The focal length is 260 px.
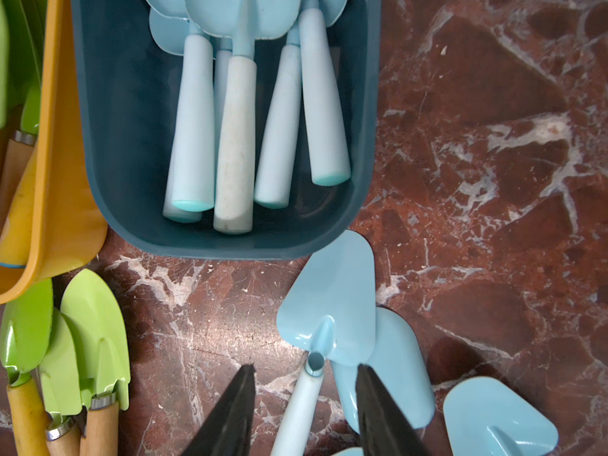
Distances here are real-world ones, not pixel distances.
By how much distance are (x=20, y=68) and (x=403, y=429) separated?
0.34 m

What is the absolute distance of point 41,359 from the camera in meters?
0.22

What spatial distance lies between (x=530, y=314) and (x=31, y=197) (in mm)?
381

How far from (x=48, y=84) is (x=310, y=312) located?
0.697ft

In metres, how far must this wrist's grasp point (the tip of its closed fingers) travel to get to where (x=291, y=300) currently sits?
0.10

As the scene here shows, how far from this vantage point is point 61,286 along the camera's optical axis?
0.24 meters

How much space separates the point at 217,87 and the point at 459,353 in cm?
25.4

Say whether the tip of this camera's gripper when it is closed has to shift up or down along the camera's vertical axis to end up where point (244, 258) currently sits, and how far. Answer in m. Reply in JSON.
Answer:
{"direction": "up", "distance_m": 0.035}

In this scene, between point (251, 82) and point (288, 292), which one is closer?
point (251, 82)

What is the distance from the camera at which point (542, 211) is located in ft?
0.58

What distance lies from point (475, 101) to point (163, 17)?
0.721ft

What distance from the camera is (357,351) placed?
0.19 meters

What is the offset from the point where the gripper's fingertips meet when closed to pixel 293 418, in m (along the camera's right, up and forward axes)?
(-0.009, -0.084, 0.099)

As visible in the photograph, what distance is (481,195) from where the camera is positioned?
183 mm

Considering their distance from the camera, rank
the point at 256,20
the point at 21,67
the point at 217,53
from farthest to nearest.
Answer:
the point at 21,67 → the point at 217,53 → the point at 256,20

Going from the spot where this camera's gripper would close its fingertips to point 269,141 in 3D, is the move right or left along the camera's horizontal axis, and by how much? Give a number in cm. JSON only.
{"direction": "left", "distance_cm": 2.4}

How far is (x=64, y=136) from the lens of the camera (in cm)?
16.5

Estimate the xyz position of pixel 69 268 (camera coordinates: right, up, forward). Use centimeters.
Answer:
(-18.3, -2.9, 20.0)

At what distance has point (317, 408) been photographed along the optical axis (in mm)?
218

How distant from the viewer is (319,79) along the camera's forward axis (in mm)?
150

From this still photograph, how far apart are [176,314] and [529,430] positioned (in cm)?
29.0

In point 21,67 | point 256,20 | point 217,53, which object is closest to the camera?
point 256,20

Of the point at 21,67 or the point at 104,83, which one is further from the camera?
the point at 21,67

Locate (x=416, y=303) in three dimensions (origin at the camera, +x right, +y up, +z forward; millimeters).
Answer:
(88, -54, 198)

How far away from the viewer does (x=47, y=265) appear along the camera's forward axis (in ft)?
0.58

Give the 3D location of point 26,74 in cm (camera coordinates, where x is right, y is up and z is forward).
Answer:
(-22.5, 11.7, 20.8)
